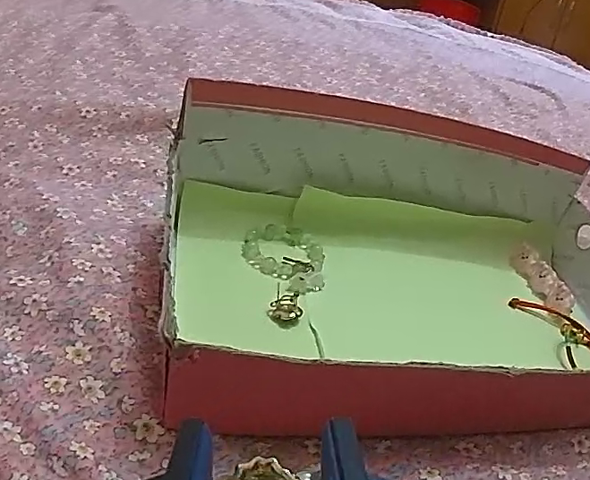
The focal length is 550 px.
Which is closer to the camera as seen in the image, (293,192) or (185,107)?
(185,107)

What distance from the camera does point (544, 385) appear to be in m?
0.206

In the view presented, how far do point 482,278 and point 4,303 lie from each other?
0.273 m

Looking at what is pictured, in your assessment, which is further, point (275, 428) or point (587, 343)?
point (587, 343)

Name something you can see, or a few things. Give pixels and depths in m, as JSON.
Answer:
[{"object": "box", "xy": [404, 398], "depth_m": 0.198}]

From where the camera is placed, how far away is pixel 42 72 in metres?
0.438

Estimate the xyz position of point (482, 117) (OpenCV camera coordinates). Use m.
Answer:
(0.192, -0.128, 0.535)

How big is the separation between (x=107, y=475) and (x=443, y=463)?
13.5 cm

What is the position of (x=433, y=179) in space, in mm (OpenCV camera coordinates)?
(88, -39, 340)

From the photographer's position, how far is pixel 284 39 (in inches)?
22.87

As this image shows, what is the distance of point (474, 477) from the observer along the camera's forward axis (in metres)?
0.206

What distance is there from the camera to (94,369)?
21.3cm

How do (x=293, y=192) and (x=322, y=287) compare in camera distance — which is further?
(x=293, y=192)

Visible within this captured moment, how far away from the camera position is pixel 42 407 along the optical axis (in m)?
0.192

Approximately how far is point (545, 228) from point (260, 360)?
276 millimetres

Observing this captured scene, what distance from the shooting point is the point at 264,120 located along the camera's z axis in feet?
0.987

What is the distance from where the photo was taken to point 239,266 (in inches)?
11.55

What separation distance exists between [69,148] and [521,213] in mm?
319
